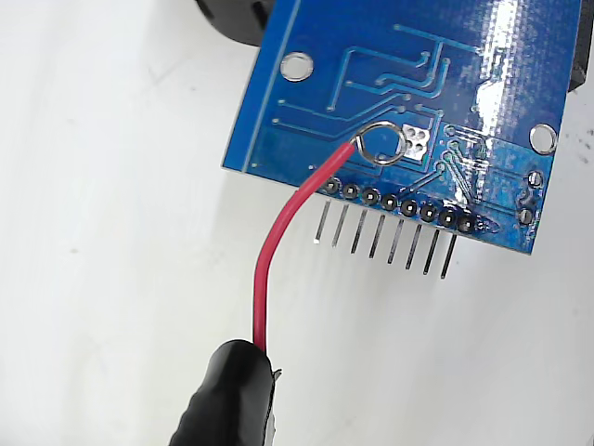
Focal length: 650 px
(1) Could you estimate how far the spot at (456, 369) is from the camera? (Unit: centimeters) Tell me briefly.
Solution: Measured from the camera, the spot at (456, 369) is 24.7cm away.
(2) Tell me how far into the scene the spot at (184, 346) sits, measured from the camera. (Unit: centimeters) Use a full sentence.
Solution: The distance between the lens and the spot at (184, 346) is 25.5cm.
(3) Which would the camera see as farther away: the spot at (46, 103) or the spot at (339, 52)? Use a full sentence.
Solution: Of the spot at (46, 103) and the spot at (339, 52), the camera is farther from the spot at (46, 103).
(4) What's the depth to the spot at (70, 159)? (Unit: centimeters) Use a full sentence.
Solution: In this image, the depth of the spot at (70, 159) is roughly 25.9cm.
